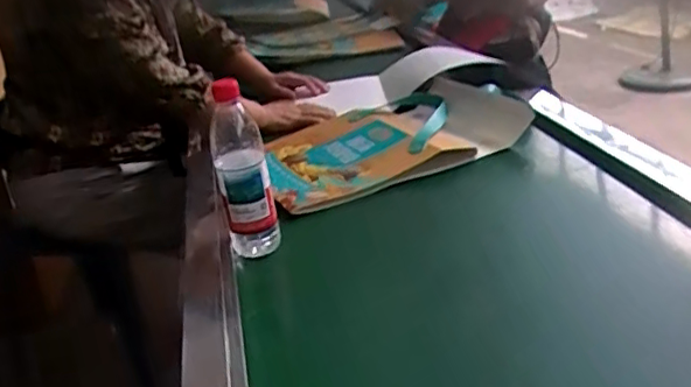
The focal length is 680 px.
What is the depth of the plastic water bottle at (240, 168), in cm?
80.8
